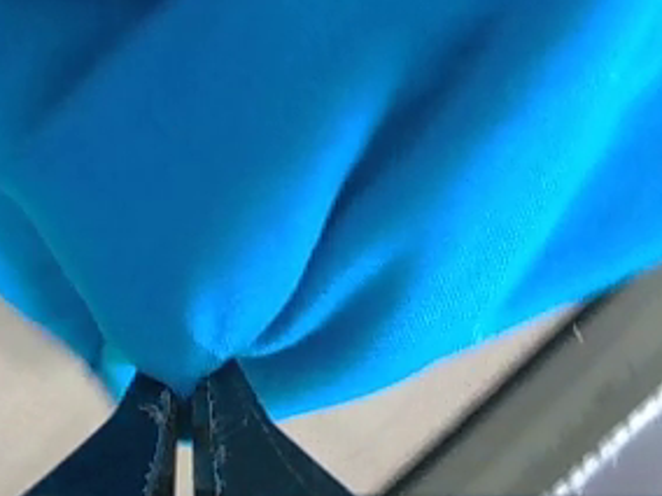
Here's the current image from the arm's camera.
- camera distance difference the point at (101, 175) vs the point at (92, 466): 4.4 cm
- the point at (420, 243) distance to camera: 13.0 cm
- the point at (656, 5) z-depth: 12.8 cm
- camera-to-point at (385, 415) distance: 37.4 cm
